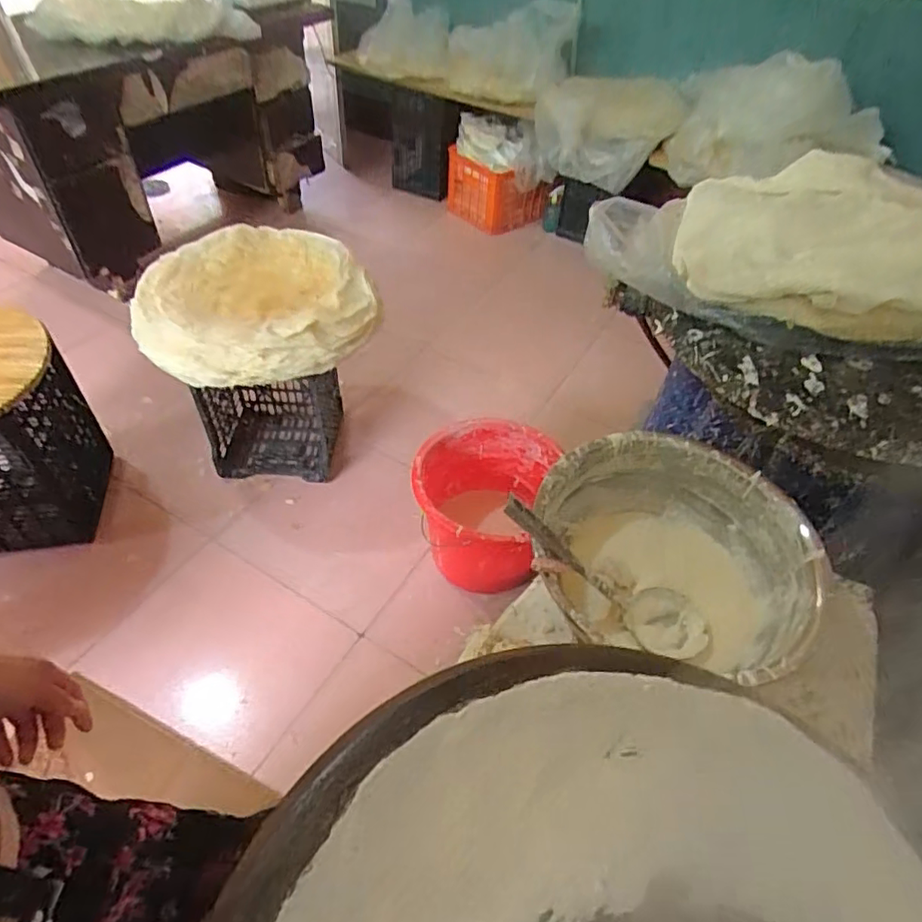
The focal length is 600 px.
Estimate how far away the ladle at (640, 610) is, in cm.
80.8
